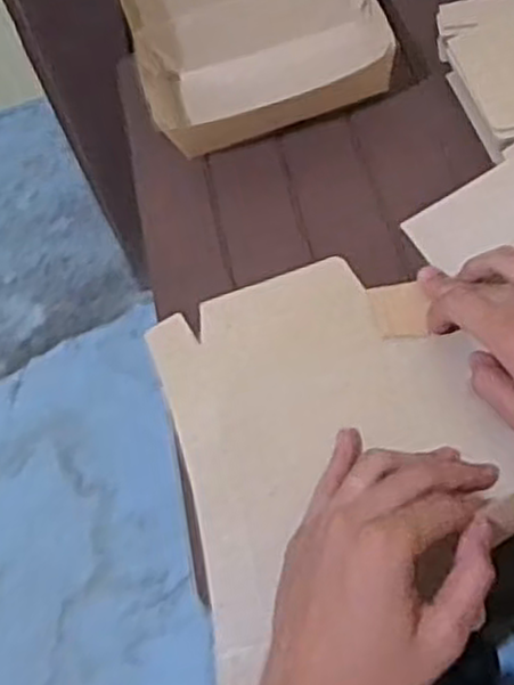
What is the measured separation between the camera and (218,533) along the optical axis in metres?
0.50

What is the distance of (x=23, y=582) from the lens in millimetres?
1150

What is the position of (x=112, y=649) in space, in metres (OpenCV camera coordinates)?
(-0.160, 0.346, 1.102)

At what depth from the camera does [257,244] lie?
593 millimetres

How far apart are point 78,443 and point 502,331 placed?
0.87 meters

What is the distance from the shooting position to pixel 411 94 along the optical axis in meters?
0.63

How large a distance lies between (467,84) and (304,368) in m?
0.25

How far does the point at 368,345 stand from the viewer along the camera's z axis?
543 mm

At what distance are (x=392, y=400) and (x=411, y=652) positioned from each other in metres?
0.16

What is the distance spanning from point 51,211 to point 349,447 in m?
1.04

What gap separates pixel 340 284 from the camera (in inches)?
22.23

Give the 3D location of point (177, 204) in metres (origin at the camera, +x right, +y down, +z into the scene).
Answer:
(-0.056, -0.101, 0.622)

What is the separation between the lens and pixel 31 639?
1.11 m

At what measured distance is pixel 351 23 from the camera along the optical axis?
2.156 ft

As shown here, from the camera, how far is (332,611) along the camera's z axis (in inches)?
15.85

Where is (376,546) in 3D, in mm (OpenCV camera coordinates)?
(56, 89, 404)
